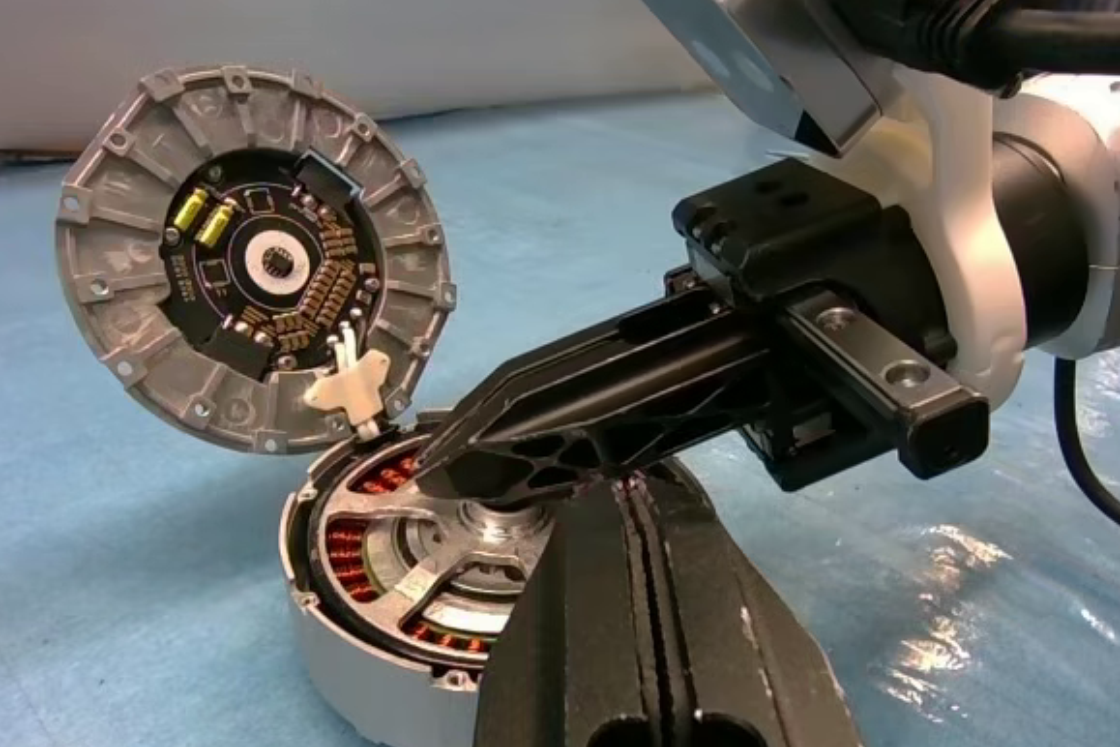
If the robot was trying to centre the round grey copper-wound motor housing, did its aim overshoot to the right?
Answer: yes
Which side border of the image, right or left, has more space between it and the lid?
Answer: right
